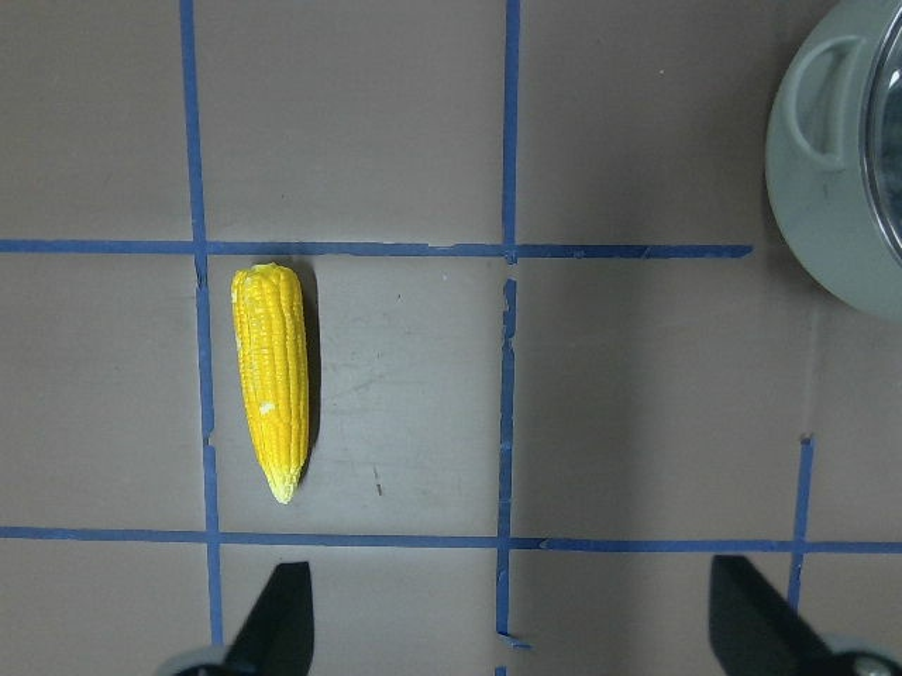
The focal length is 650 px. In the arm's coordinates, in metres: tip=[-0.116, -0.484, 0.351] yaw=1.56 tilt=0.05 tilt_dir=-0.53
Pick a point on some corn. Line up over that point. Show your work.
Corn: pixel (272, 378)
Going straight down, the gripper lands at: (481, 348)
Gap right in the image ≈ -0.153 m
Gap up in the image ≈ -0.016 m
Image right, in the arm's axes = (cos(yaw), sin(yaw)) = (cos(1.56), sin(1.56)) = (0.011, 1.000)
Image up, in the arm's axes = (-sin(yaw), cos(yaw)) = (-1.000, 0.011)
Move = gap right × image right + gap up × image up = -0.153 × (0.011, 1.000) + (-0.016) × (-1.000, 0.011) = (0.014, -0.153) m
Target = tip + move = (-0.116, -0.484) + (0.014, -0.153) = (-0.102, -0.637) m
Length of the move = √(0.014² + (-0.153)²) = 0.154 m
Lined up before the move (within 0.02 m)? 0.154 ≥ 0.02, so no
